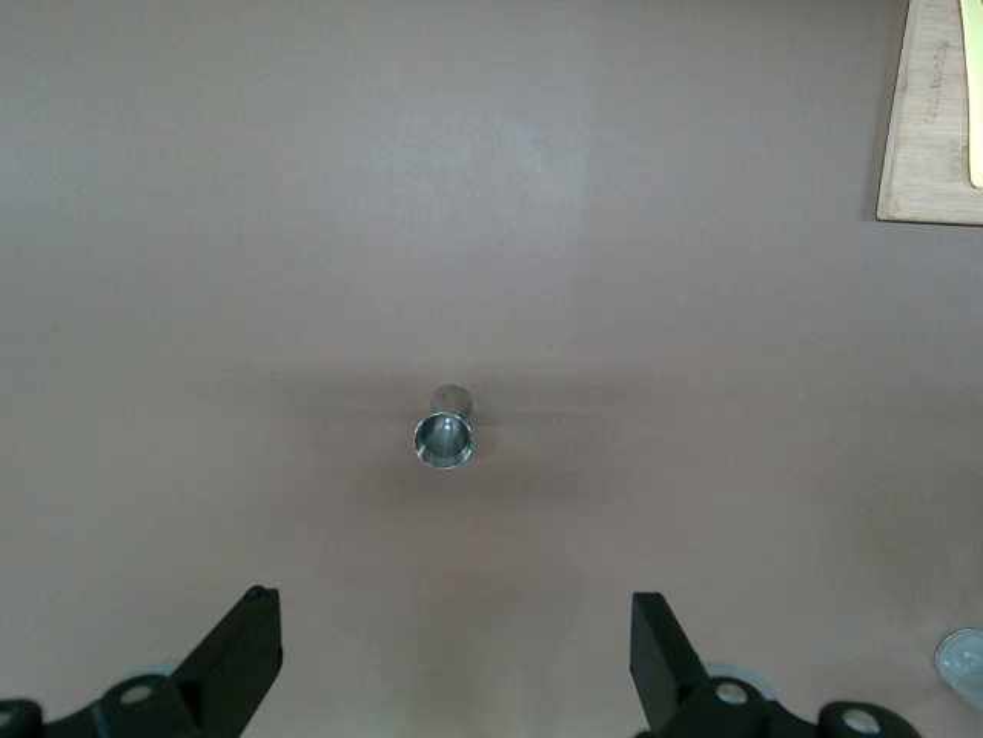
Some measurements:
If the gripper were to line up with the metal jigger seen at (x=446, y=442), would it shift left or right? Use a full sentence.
Horizontally, the metal jigger seen at (x=446, y=442) is offset from the gripper to the left.
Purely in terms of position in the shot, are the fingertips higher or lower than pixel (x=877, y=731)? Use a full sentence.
In the shot, the fingertips appear higher than pixel (x=877, y=731).
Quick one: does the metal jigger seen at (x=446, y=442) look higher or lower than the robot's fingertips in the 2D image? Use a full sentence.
The metal jigger seen at (x=446, y=442) is higher in the 2D image.
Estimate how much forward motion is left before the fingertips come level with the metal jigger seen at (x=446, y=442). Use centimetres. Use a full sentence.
Along the gripper's pointing direction, the metal jigger seen at (x=446, y=442) lies ahead of the fingertips by 33.5 centimetres.
